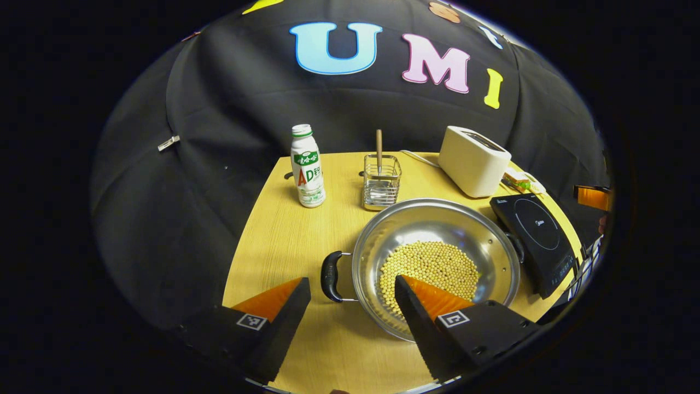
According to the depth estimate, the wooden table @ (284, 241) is 12.5 inches from the camera.
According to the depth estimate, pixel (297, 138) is 11.5 inches from the camera.
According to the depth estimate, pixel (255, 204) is 15.8 inches from the camera.
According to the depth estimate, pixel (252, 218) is 14.4 inches from the camera.
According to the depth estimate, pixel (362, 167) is 21.8 inches from the camera.
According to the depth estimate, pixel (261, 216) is 14.6 inches from the camera.
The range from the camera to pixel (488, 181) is 14.2 inches.
